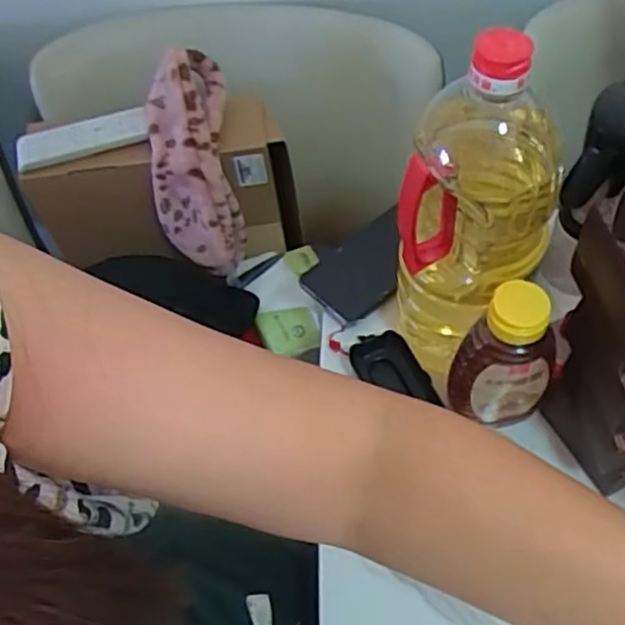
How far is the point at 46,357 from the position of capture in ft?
0.84

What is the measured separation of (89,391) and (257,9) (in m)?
0.65

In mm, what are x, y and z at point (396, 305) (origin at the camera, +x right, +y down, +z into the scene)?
(78, -7, 638)

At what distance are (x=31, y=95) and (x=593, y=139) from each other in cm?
62.3

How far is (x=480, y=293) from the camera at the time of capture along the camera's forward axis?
52.5cm

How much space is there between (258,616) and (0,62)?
0.65 m

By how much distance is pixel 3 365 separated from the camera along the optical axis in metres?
0.25

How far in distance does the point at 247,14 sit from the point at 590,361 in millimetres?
562

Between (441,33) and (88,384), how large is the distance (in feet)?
2.58

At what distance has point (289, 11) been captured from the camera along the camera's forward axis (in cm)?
79.7

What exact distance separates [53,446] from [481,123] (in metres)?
0.36

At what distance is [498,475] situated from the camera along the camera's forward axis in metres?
0.31

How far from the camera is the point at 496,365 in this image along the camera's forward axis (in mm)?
484

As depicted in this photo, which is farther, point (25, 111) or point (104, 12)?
point (104, 12)

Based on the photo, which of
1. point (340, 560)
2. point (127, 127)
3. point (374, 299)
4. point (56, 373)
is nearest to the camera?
point (56, 373)

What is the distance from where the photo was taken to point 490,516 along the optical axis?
30.5 cm

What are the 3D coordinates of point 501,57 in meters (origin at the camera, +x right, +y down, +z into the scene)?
(0.108, -0.145, 0.394)

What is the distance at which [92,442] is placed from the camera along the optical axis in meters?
0.27

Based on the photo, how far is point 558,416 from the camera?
0.55 meters

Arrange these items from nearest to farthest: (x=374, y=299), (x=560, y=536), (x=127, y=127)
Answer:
(x=560, y=536) → (x=374, y=299) → (x=127, y=127)

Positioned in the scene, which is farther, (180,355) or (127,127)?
(127,127)

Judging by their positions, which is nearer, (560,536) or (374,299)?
(560,536)

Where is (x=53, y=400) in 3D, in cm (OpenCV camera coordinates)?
(-9.7, 3.3, 26.0)
